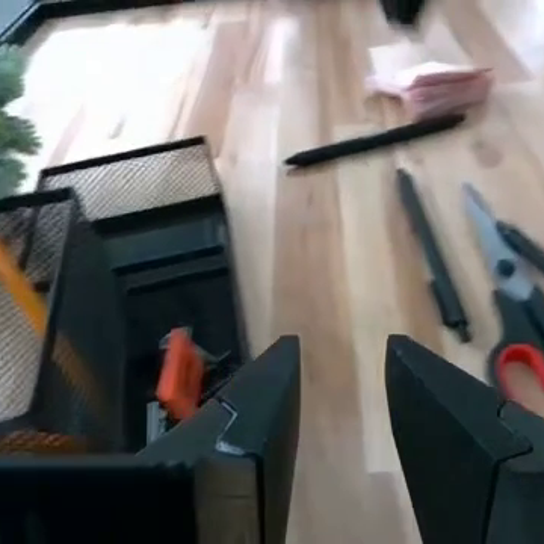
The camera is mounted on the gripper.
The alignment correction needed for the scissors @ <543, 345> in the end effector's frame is 10.3 cm right and 5.6 cm down.
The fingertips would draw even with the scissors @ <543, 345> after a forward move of 11.3 cm.
